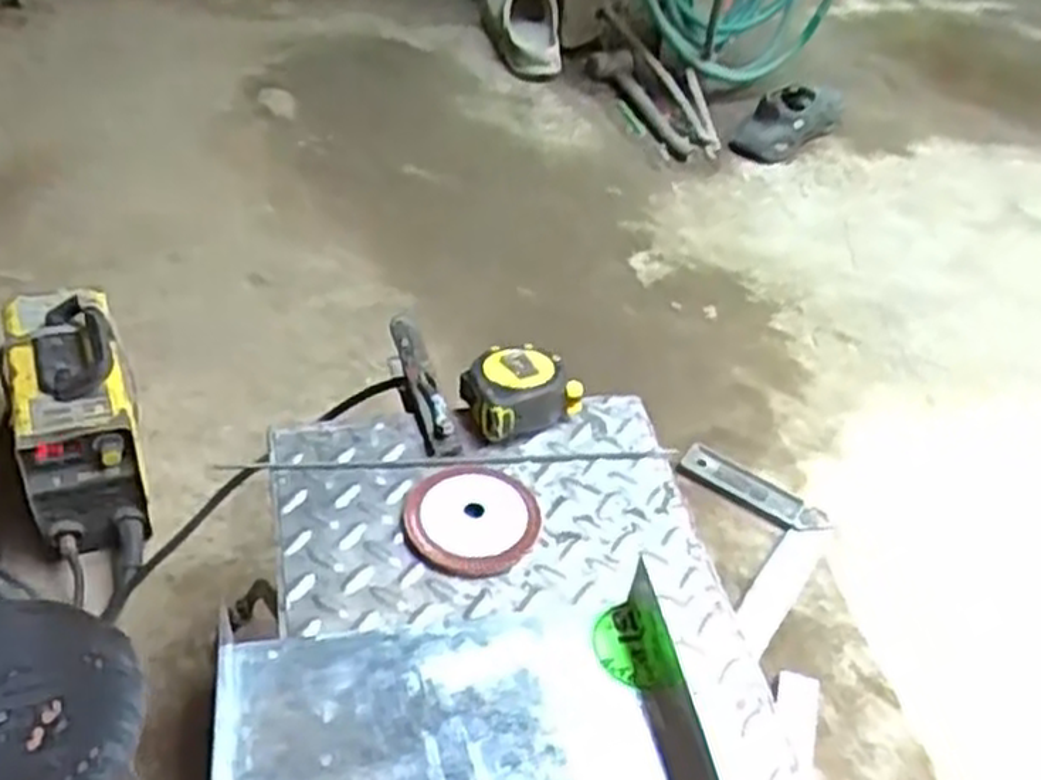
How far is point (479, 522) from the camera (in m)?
0.704
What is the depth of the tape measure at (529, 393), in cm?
81.7
